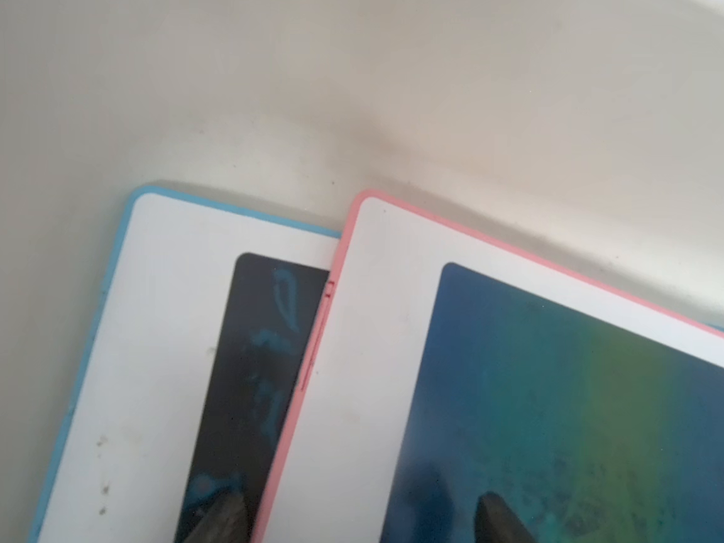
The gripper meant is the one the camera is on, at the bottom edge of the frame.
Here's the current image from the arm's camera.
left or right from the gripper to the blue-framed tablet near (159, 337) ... left
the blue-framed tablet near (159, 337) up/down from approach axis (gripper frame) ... up by 3 cm
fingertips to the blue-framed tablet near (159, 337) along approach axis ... 2 cm
